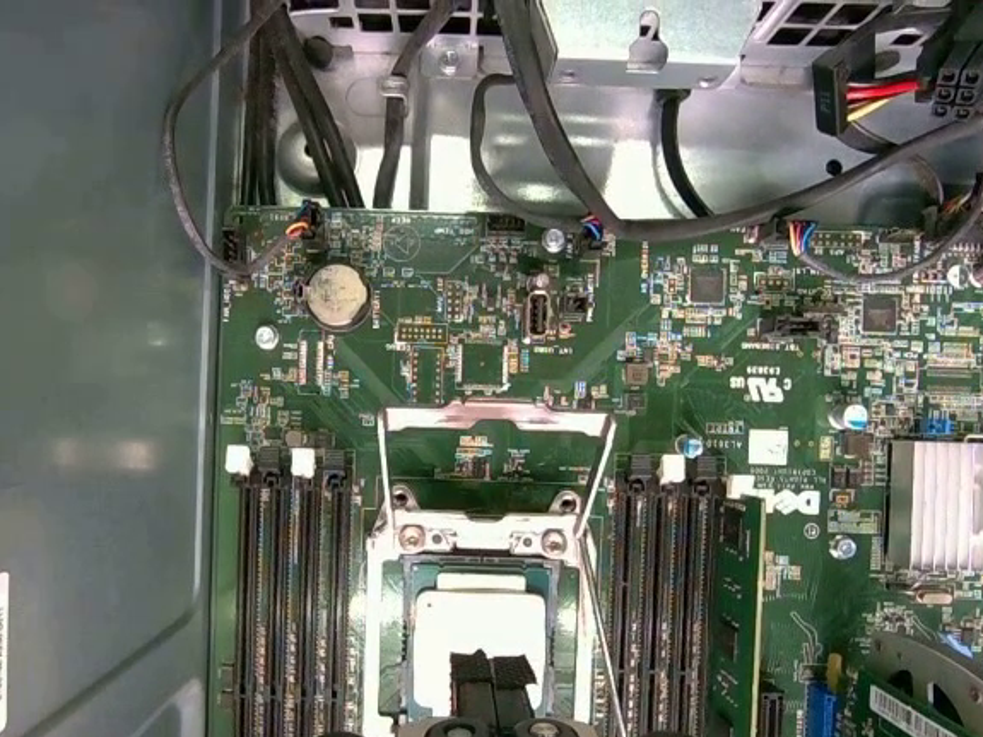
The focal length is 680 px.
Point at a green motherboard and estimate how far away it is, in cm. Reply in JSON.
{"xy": [749, 582], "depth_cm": 19.7}
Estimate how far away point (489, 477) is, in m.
0.226
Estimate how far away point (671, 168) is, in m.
0.230
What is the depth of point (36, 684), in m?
0.136
